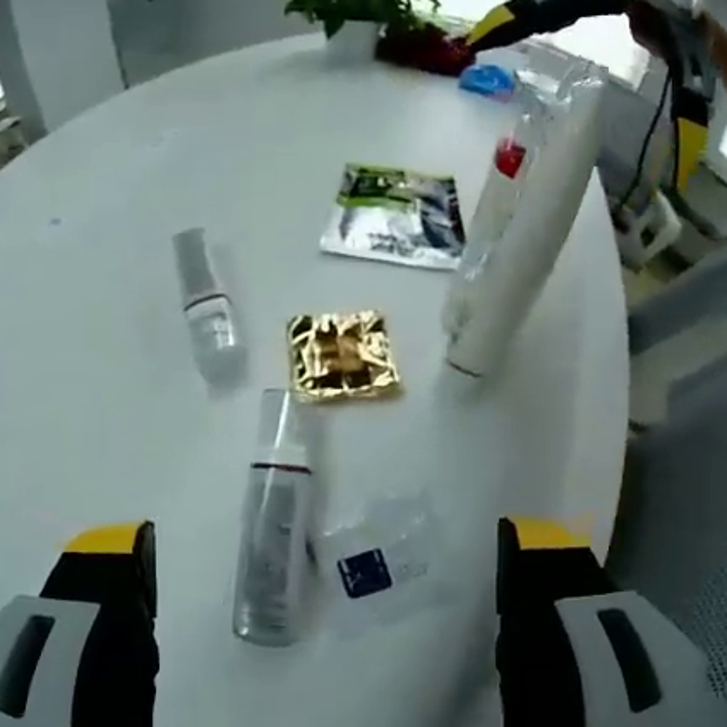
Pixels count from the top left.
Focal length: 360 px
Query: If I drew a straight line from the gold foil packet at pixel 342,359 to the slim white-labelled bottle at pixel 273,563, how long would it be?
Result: around 0.123 m
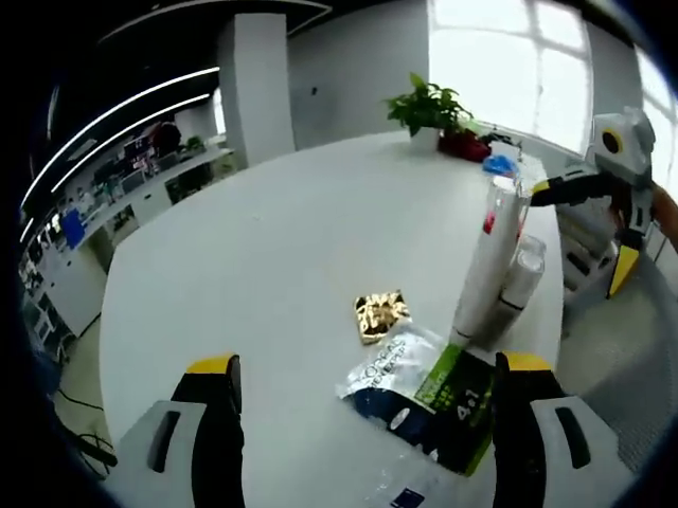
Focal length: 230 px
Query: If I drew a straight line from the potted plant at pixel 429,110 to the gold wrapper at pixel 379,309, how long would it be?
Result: around 0.863 m
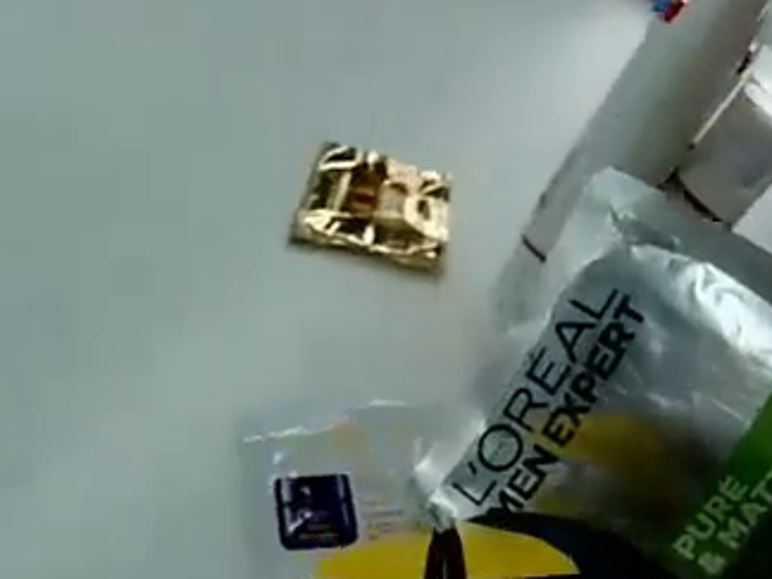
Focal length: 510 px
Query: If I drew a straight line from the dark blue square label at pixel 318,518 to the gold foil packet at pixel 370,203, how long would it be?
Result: around 0.128 m
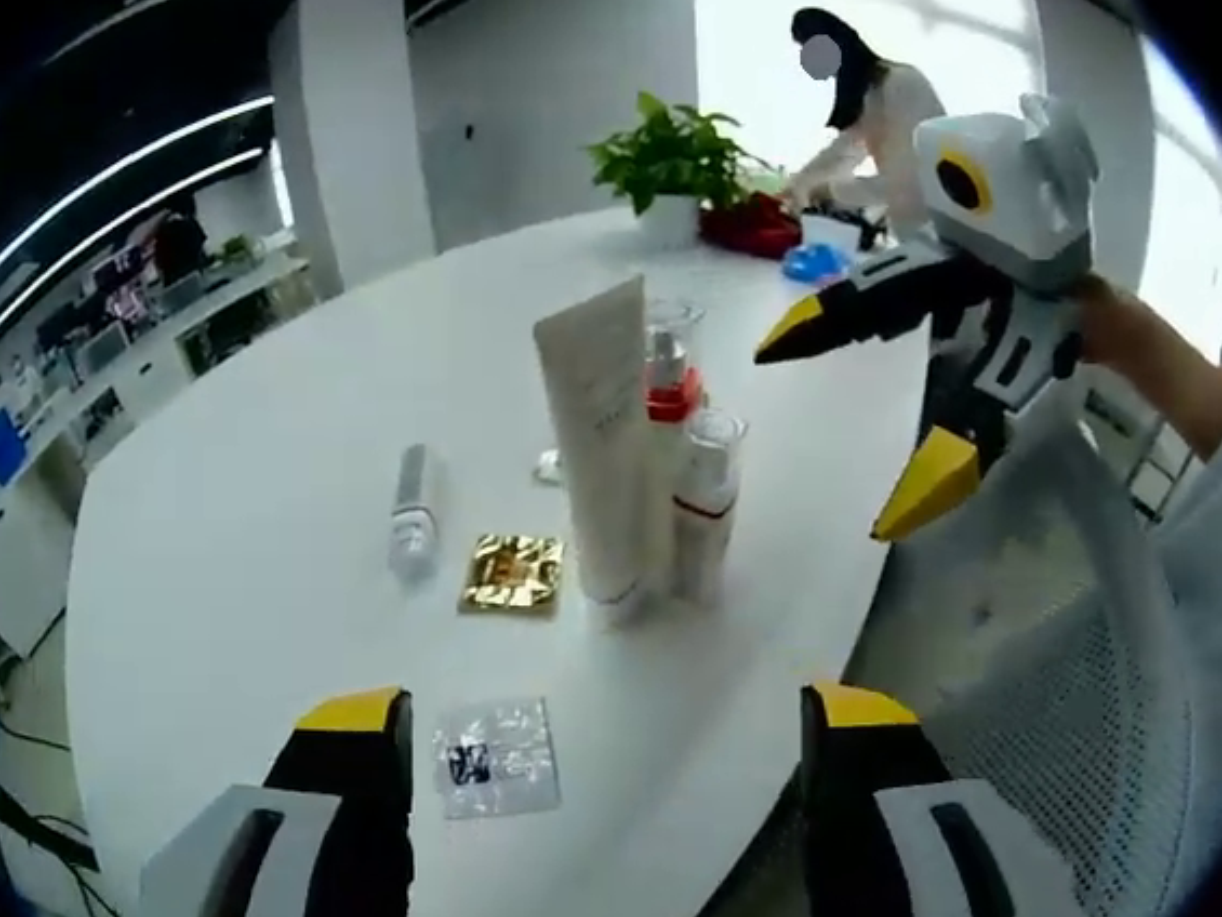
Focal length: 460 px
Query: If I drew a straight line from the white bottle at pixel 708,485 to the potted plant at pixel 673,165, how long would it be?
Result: around 0.849 m
